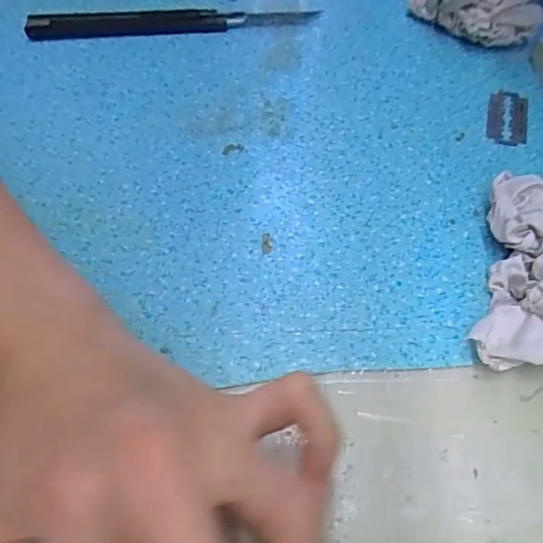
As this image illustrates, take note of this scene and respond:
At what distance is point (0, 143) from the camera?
0.298 metres

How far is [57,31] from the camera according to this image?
336mm

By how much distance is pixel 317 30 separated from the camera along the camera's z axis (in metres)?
0.331

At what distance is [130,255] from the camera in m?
0.255

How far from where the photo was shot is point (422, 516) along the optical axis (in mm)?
186

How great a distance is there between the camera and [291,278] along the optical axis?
243 mm

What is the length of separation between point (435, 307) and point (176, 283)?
12.1 cm

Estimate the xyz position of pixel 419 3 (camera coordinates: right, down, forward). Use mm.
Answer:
(92, -165, 320)

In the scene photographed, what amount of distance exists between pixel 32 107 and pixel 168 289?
0.491 feet

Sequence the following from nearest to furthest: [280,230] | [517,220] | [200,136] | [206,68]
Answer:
1. [517,220]
2. [280,230]
3. [200,136]
4. [206,68]

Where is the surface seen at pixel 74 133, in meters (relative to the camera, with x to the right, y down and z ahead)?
(-0.108, -0.075, 0.298)

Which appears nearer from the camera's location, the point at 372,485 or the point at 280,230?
the point at 372,485

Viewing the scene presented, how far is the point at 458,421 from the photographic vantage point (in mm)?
203

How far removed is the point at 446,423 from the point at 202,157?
0.600 feet

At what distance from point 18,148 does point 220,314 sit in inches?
6.11

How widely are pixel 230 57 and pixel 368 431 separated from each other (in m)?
0.239

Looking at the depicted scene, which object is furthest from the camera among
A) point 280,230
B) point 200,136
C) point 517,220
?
point 200,136

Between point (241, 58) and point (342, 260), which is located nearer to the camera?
point (342, 260)

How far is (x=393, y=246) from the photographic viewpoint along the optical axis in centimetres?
24.7

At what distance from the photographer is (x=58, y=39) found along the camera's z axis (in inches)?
13.21

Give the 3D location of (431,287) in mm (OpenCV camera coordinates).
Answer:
(75, 8, 235)

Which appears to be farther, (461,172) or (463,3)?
(463,3)

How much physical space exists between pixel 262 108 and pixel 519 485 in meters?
0.232
